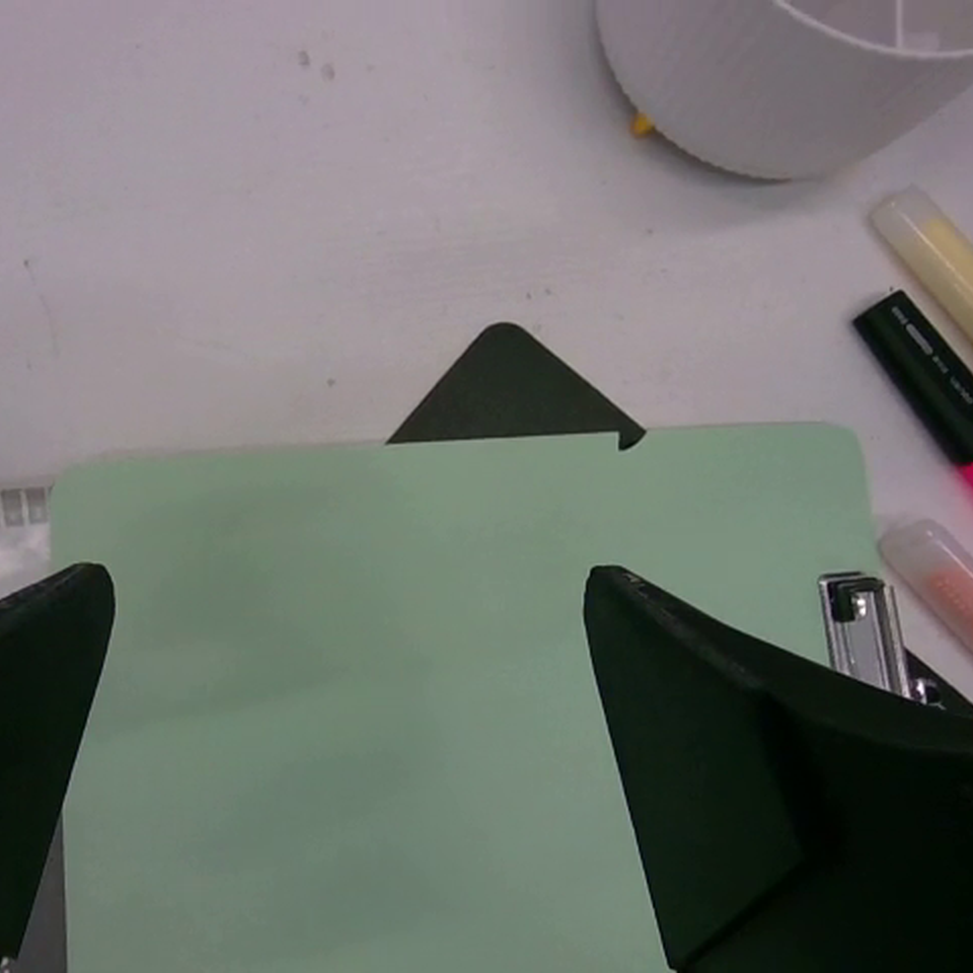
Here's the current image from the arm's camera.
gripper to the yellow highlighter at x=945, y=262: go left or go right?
right
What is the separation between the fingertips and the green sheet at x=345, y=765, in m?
0.139
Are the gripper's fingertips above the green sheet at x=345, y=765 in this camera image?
yes
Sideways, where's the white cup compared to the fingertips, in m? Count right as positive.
0.139
